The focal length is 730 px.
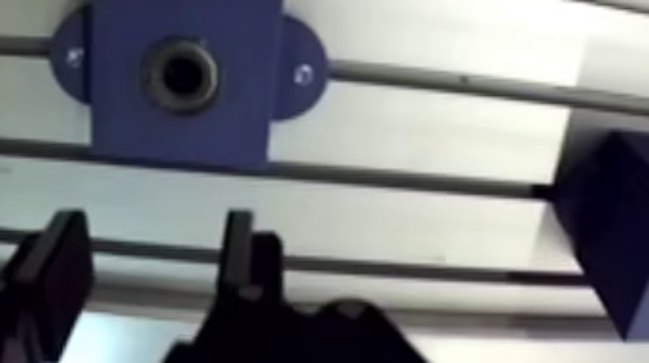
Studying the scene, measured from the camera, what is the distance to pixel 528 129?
32.9 centimetres

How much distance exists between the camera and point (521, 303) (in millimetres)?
376

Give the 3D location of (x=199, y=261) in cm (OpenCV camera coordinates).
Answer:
(-6.1, 4.0, 35.4)

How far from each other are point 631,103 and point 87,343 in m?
0.30

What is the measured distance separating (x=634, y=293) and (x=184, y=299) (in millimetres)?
217

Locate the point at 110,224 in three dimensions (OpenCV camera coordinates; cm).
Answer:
(-10.3, 2.1, 33.9)

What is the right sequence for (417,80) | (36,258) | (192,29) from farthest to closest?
1. (417,80)
2. (192,29)
3. (36,258)

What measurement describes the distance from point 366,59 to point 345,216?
0.08 meters

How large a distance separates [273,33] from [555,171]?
15.5cm

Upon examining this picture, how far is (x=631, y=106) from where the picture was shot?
0.33m

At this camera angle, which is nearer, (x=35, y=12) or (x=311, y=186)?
(x=35, y=12)

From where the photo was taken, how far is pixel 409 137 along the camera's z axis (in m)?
0.33

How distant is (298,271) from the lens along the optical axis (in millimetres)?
359

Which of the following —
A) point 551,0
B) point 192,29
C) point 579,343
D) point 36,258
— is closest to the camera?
point 36,258

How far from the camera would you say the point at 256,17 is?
0.27m

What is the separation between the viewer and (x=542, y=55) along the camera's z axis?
0.31 metres

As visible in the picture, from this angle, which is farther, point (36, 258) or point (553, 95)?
point (553, 95)

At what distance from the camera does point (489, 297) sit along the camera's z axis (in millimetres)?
372

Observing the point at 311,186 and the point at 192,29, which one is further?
the point at 311,186

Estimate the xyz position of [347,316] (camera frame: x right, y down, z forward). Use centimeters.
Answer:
(0.4, 2.4, 12.6)

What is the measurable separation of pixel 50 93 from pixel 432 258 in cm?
19.9

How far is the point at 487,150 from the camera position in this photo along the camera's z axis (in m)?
0.33
